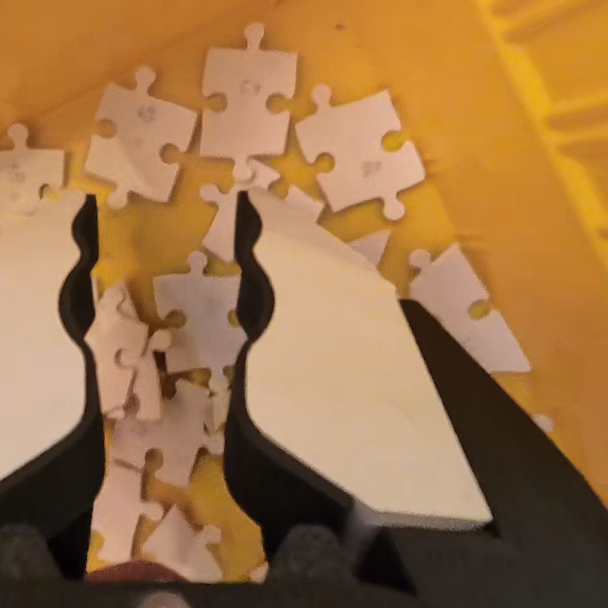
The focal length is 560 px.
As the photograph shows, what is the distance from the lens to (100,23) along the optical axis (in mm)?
110

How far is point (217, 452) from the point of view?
0.165m

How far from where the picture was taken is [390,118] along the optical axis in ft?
0.512

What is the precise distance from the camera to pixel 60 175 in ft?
0.463

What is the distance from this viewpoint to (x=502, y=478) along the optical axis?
7.6cm

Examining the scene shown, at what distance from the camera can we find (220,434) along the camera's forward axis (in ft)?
0.539

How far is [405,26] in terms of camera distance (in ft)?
0.440
